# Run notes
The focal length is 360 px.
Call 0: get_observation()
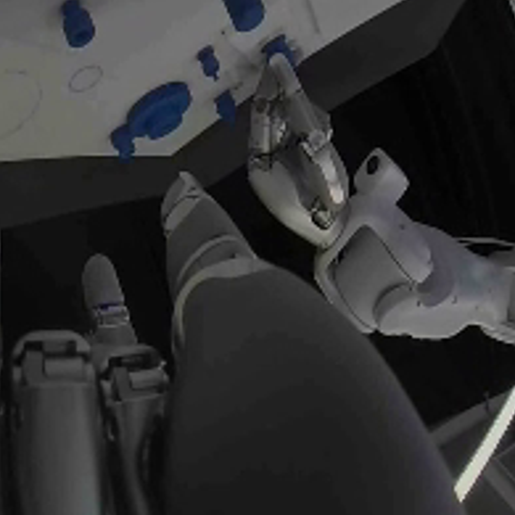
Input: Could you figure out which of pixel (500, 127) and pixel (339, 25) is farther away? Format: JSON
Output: {"estimate": "pixel (500, 127)"}
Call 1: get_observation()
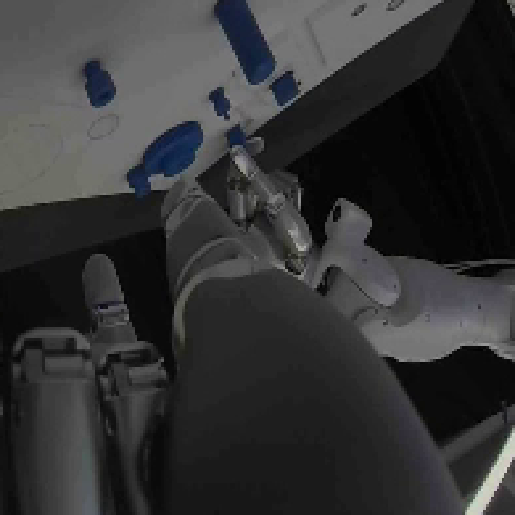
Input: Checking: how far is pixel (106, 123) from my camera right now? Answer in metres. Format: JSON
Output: {"estimate_m": 0.22}
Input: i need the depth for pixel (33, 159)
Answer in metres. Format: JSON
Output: {"estimate_m": 0.19}
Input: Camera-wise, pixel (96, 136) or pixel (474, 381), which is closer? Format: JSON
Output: {"estimate": "pixel (96, 136)"}
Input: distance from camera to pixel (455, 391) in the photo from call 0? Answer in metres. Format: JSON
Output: {"estimate_m": 1.38}
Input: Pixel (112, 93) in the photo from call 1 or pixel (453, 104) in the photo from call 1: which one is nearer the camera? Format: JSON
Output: {"estimate": "pixel (112, 93) in the photo from call 1"}
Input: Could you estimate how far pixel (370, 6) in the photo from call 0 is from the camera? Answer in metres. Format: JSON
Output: {"estimate_m": 0.32}
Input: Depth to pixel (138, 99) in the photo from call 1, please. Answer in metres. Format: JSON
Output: {"estimate_m": 0.21}
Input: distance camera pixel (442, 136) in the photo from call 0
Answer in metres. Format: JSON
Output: {"estimate_m": 1.45}
